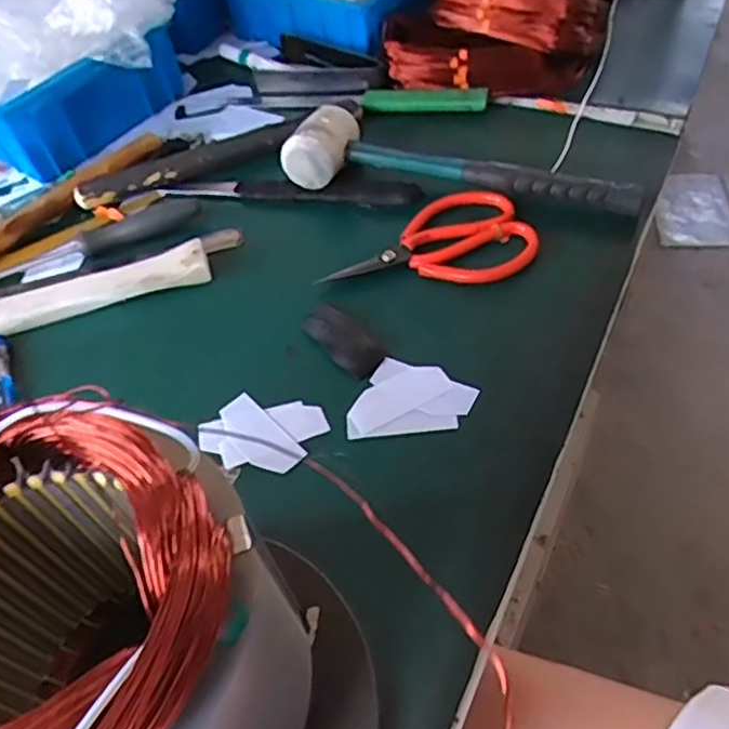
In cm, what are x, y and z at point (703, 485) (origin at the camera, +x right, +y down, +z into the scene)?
(58.1, 20.7, 116.9)

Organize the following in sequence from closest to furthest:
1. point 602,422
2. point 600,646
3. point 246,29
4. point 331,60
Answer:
1. point 331,60
2. point 246,29
3. point 600,646
4. point 602,422

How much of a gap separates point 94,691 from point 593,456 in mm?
1133

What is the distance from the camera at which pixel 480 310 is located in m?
0.490

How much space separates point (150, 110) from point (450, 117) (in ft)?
0.975

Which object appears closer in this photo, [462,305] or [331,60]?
[462,305]

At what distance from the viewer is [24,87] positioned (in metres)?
0.577

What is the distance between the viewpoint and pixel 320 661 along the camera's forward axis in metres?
0.340

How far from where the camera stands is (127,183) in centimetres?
60.1

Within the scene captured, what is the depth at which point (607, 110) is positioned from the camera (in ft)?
1.997

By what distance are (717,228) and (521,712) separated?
142.1 centimetres

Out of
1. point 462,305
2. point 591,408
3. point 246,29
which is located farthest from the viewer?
point 591,408

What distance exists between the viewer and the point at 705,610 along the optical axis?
106.4cm

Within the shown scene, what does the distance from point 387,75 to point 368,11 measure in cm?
7.8

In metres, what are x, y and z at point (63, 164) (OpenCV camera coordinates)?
(-0.282, -0.187, 0.643)

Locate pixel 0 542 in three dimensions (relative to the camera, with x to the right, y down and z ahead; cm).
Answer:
(-14.9, 7.3, 28.2)

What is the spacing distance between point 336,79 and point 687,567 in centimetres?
93.1

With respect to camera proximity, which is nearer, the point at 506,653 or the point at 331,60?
the point at 506,653

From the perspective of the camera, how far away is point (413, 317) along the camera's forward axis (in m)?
0.487

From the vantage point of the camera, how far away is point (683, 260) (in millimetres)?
1453

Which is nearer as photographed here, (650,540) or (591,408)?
(591,408)

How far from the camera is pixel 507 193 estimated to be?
539 millimetres

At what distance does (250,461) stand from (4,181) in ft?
1.381
